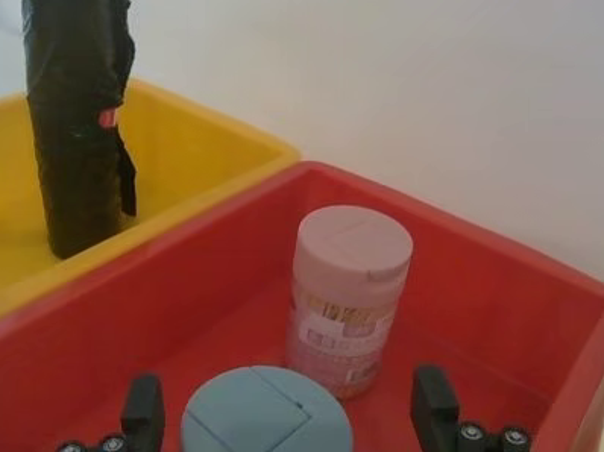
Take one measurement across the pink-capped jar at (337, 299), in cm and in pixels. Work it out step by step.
Actual size ≈ 4.6 cm
Opposite edges: (292, 289), (395, 312)
Size in the image = √((395 - 292)² + (312 - 289)²) = 106 px
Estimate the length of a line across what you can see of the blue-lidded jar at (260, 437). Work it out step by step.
Actual size ≈ 4.8 cm
Opposite edges: (181, 437), (351, 437)
Size in the image = 351 - 181 = 170 px
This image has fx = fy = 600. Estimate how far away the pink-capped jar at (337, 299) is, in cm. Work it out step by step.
Depth = focal length · actual size / size in the image = 600 · 4.6 / 106 = 26.0 cm
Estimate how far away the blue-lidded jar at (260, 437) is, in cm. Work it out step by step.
Depth = focal length · actual size / size in the image = 600 · 4.8 / 170 = 16.9 cm
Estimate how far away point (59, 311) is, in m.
0.226
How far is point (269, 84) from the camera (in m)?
0.460
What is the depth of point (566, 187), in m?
0.338
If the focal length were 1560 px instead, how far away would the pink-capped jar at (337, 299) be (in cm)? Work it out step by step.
Depth = focal length · actual size / size in the image = 1560 · 4.6 / 106 = 67.7 cm
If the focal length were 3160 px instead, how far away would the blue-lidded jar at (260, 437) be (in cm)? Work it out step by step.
Depth = focal length · actual size / size in the image = 3160 · 4.8 / 170 = 89.2 cm
